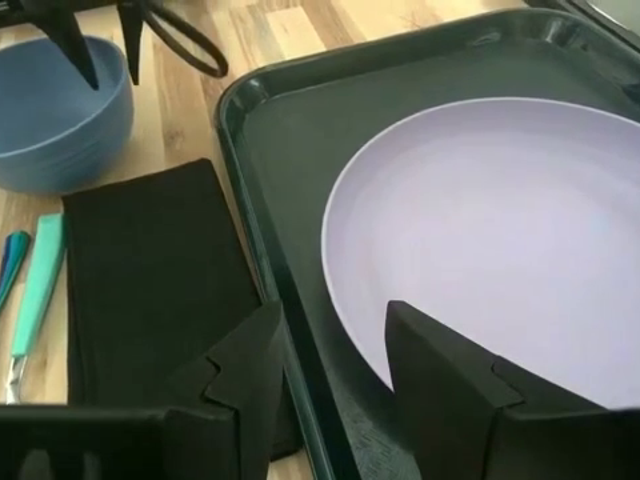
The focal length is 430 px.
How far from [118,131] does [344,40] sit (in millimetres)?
262

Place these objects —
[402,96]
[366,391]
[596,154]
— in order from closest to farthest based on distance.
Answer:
[366,391] < [596,154] < [402,96]

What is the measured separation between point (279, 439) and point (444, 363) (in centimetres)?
18.2

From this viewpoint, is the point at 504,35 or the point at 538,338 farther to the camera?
the point at 504,35

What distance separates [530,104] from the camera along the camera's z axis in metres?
0.33

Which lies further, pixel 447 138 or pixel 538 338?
pixel 447 138

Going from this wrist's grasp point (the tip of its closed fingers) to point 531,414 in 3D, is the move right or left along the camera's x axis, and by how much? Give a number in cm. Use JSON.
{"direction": "right", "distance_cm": 2.4}

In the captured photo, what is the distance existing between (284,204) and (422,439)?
10.09 inches

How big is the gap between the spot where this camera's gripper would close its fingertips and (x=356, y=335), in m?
0.13

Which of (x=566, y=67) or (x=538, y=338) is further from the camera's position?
(x=566, y=67)

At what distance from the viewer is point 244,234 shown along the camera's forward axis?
1.040 ft

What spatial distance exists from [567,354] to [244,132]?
11.34 inches

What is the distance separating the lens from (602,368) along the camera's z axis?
24.3 centimetres

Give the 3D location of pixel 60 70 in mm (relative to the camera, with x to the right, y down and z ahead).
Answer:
(-226, -148, 362)

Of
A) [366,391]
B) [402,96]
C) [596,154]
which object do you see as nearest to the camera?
[366,391]

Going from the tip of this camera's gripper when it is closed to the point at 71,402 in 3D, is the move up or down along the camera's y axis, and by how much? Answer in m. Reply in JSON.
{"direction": "down", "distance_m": 0.075}

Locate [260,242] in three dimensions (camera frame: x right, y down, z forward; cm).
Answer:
(-4.1, 0.1, 29.9)

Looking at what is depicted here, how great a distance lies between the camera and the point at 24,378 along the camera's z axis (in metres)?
0.25

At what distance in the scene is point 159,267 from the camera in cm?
29.5

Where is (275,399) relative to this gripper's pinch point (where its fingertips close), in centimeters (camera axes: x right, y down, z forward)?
(-1.3, 1.4, -2.0)

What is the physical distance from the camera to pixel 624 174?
0.30m

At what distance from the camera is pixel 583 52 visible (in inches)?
16.23

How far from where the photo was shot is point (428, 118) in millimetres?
327

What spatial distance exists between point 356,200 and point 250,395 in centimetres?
23.8

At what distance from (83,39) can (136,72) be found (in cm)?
4.5

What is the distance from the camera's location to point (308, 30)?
478 millimetres

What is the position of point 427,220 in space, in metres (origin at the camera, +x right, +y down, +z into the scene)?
(0.074, -0.013, 0.309)
